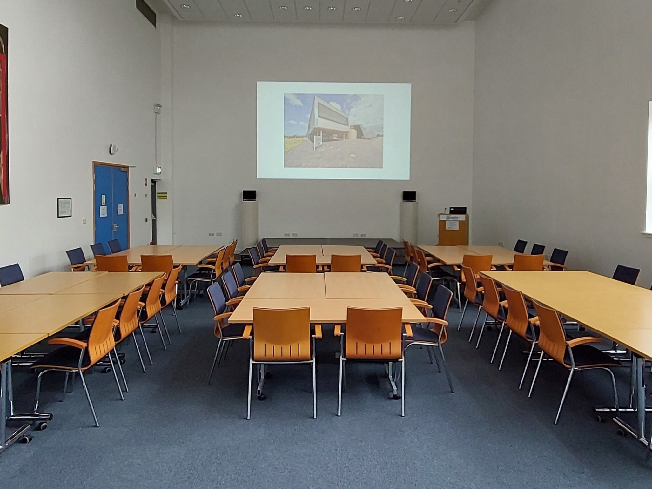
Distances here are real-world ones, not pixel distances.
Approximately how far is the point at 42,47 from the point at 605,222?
26.0 ft

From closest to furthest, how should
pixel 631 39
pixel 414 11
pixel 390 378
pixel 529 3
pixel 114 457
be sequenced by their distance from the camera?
1. pixel 114 457
2. pixel 390 378
3. pixel 631 39
4. pixel 529 3
5. pixel 414 11

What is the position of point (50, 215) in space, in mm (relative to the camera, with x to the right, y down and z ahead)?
(-3874, -408, 7741)

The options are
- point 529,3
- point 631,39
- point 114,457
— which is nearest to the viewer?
point 114,457

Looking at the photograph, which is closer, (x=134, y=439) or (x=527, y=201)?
(x=134, y=439)

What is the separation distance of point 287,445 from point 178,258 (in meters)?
4.52

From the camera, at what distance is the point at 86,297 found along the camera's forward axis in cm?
470

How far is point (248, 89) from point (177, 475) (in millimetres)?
10934

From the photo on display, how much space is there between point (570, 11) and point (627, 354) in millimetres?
5538

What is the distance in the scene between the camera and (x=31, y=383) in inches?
185

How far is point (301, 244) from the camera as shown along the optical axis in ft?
36.7

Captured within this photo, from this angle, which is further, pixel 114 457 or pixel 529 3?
pixel 529 3

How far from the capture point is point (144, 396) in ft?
14.6

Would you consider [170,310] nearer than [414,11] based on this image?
Yes

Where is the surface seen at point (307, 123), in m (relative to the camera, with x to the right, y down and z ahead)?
(-0.44, -2.83, 12.92)

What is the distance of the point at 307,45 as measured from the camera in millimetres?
12853

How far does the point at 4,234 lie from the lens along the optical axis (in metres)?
6.58

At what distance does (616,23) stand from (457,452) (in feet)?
20.4

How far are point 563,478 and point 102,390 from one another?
139 inches

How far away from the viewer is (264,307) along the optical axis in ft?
13.8

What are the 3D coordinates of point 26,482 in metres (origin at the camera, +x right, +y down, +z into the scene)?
(-1.68, 1.33, 3.09)

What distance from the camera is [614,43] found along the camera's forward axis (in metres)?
7.14

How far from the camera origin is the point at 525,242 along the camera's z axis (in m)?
9.33
